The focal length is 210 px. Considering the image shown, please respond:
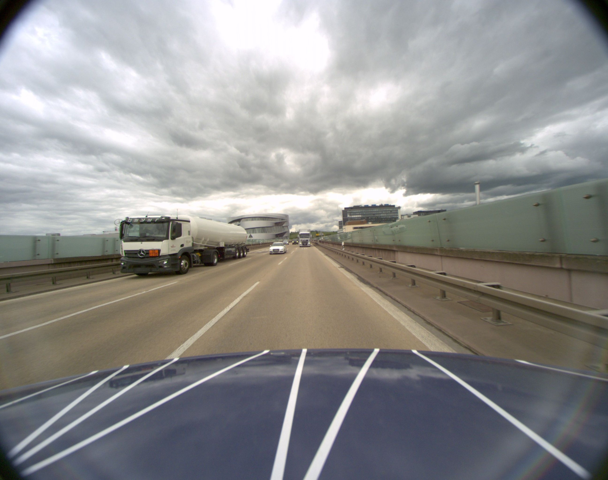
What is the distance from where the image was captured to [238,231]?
20242mm

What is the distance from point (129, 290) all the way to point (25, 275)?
454cm

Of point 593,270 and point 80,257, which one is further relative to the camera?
point 80,257

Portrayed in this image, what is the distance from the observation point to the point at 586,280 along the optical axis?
2890mm

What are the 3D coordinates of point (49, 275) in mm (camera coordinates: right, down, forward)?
(-9805, 1253, 8182)

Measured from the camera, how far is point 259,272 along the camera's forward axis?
38.3ft

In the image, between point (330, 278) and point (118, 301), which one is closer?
point (118, 301)

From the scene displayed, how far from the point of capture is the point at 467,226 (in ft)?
16.8

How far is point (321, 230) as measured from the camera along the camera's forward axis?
40.6 m

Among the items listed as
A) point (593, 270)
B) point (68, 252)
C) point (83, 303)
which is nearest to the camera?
point (593, 270)

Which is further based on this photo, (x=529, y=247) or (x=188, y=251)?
(x=188, y=251)

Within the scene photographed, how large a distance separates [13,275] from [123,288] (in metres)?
3.98

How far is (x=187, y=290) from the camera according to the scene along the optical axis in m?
7.83

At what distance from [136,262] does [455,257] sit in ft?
40.5

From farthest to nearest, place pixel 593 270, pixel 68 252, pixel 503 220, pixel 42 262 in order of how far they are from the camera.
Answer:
pixel 68 252 → pixel 42 262 → pixel 503 220 → pixel 593 270

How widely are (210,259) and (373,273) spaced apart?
10.5 m

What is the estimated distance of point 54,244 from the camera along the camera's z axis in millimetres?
9486

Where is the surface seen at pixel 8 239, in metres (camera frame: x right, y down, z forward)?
(-11.15, -0.11, 8.03)

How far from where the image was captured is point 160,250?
32.2 feet

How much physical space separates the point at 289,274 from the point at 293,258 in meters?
9.12

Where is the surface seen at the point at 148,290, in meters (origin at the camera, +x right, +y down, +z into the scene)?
(-5.81, 1.80, 7.92)

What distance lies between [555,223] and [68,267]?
54.3ft

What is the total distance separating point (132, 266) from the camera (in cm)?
979
